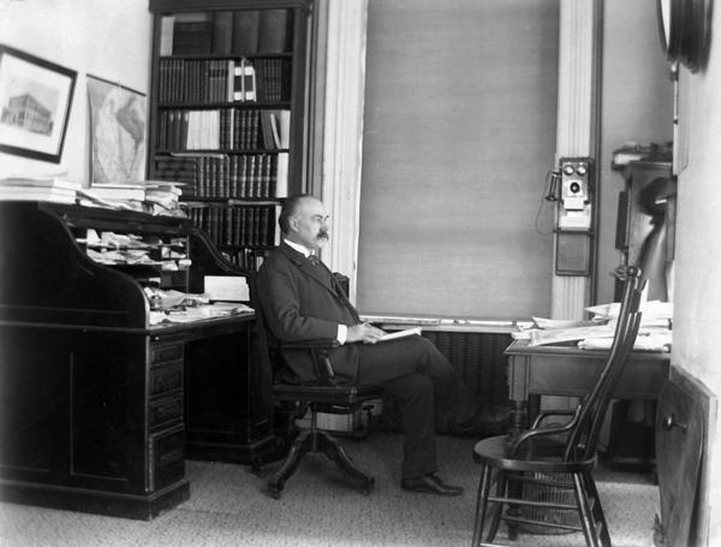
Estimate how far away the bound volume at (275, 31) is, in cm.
473.0
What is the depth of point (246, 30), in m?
4.777
